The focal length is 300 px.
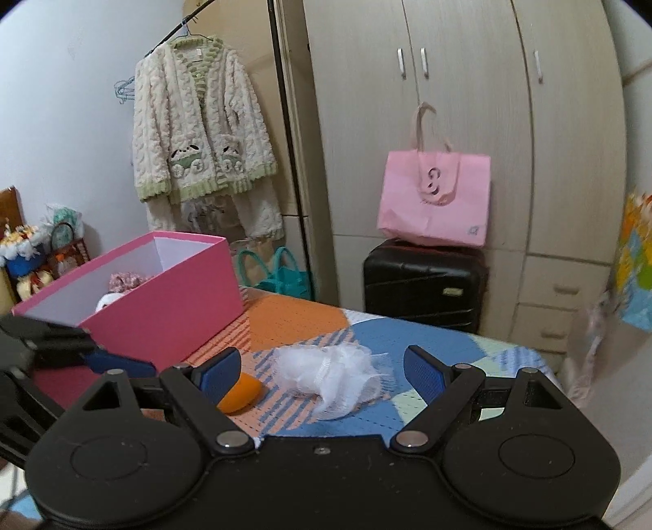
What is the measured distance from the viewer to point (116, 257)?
411 millimetres

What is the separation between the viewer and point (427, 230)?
0.797 meters

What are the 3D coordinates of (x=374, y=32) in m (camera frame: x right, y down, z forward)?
(0.171, -0.796, 0.712)

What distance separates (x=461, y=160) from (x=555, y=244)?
16.33 inches

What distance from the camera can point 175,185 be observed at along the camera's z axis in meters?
0.933

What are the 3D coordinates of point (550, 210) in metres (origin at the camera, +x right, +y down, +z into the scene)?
(0.702, -0.220, 0.715)

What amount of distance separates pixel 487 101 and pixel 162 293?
929 millimetres

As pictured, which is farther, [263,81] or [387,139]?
[263,81]

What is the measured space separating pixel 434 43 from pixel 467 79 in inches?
5.90

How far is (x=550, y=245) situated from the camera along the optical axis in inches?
29.81

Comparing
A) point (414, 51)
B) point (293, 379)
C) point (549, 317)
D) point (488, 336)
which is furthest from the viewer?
point (488, 336)

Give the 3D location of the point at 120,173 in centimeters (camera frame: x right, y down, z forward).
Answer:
(-104.5, -57.3, 125.6)

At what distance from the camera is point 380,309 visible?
2.958ft

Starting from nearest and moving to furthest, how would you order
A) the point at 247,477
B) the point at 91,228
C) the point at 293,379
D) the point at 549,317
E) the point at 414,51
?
the point at 247,477
the point at 293,379
the point at 414,51
the point at 549,317
the point at 91,228

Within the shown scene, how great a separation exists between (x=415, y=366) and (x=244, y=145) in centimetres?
120.0

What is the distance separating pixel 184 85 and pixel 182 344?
981 millimetres

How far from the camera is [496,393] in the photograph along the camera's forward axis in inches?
3.04

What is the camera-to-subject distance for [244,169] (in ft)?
3.721

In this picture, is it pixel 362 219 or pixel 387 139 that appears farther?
pixel 362 219

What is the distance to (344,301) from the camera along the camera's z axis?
124.6cm

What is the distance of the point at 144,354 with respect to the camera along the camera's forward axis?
10.98 inches

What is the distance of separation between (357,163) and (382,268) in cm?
38.2

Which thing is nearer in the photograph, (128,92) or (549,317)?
(549,317)
